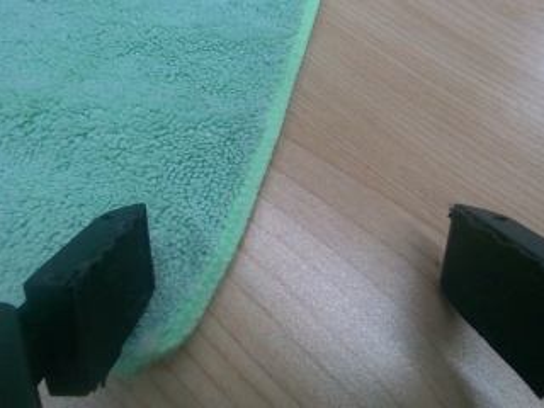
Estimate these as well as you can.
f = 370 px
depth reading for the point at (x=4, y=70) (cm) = 13.5
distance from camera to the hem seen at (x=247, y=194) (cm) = 11.4
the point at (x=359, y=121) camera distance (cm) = 12.6
